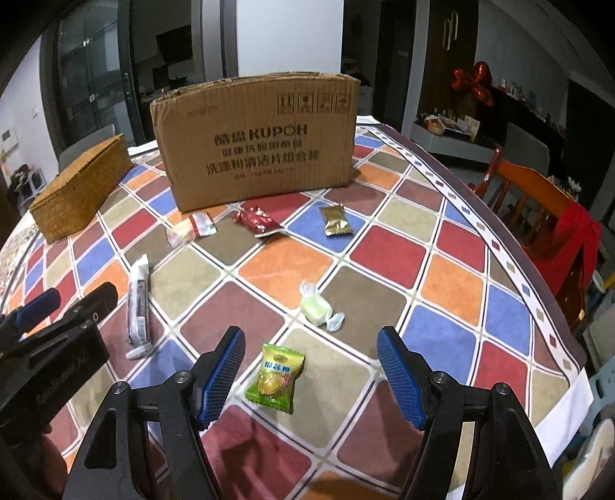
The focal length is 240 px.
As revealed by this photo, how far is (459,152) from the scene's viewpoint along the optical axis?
190.2cm

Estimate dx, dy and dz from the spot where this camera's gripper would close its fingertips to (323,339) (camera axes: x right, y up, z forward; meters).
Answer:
(0.008, -0.019, 0.042)

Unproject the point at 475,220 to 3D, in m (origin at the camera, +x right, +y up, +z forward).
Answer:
(0.238, 0.065, 0.279)

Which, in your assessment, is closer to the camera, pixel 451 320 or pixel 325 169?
pixel 451 320

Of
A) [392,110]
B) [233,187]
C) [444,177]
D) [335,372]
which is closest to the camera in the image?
[335,372]

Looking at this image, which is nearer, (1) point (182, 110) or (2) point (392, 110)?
(1) point (182, 110)

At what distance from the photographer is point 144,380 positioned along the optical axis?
136mm

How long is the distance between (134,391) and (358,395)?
134 mm

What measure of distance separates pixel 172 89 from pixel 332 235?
3785 mm

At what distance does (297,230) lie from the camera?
0.824 ft

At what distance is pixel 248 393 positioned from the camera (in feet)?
0.453

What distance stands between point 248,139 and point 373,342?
23.2 cm

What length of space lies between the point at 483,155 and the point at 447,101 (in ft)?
2.387

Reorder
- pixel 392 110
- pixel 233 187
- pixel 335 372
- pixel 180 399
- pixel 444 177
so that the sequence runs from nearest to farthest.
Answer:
pixel 180 399, pixel 335 372, pixel 233 187, pixel 444 177, pixel 392 110

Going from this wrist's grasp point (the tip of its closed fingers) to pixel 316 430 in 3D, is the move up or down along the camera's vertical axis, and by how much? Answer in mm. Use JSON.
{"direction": "down", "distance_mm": 70}

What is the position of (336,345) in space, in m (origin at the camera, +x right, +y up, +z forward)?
(0.019, -0.060, 0.168)

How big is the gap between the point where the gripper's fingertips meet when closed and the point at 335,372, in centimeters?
4.9

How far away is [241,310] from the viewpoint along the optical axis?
0.186m

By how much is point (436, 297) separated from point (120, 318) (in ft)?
0.990

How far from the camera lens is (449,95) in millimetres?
1715

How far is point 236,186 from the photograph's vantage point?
0.879 ft

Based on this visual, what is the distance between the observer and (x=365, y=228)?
255 millimetres

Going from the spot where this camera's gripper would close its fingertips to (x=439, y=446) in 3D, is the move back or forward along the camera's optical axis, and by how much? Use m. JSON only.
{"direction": "back", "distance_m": 0.085}

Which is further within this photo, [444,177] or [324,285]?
[444,177]

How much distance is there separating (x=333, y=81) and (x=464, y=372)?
29.9 cm

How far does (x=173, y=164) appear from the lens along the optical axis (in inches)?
8.55

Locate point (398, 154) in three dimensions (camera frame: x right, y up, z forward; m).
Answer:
(0.174, 0.221, 0.414)
